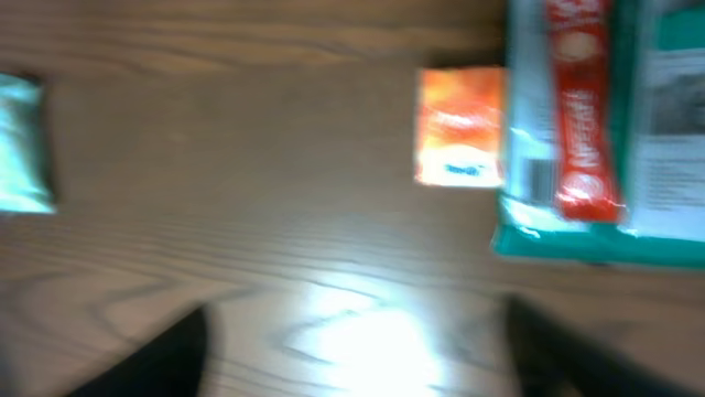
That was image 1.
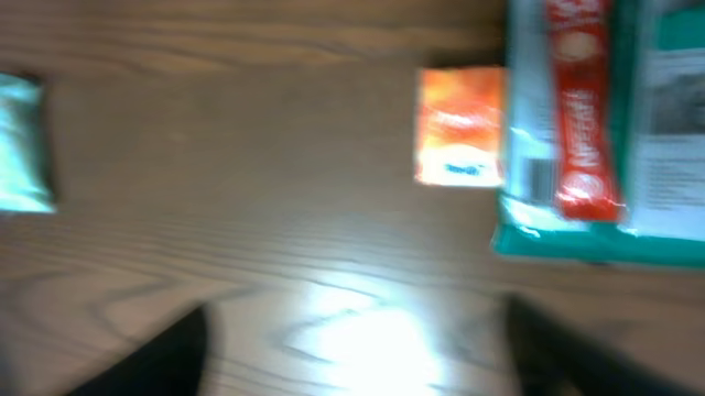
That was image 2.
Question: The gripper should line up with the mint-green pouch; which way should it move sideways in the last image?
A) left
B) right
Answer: A

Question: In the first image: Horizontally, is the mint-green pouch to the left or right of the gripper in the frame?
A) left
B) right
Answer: A

